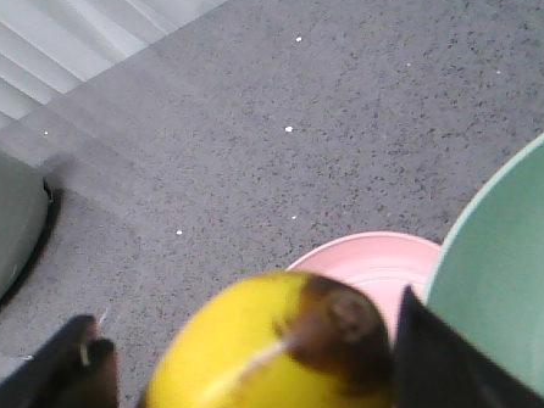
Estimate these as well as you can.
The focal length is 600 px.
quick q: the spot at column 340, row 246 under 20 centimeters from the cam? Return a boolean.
false
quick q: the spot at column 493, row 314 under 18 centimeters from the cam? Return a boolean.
false
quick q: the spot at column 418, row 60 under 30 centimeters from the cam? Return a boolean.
false
